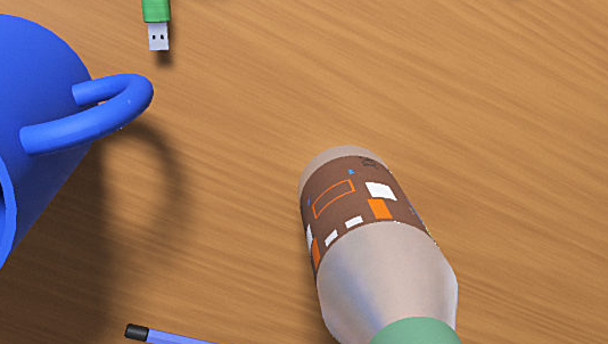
Tell me if the spot at pixel (80, 227) is beyond 100 millimeters from the camera. Write 1 for yes and 0 for no.
1

farther from camera: the bottle at pixel (385, 287) or the spot at pixel (284, 162)?
The spot at pixel (284, 162), it's more distant.

i need the depth for the spot at pixel (454, 295)
Around 193 millimeters.

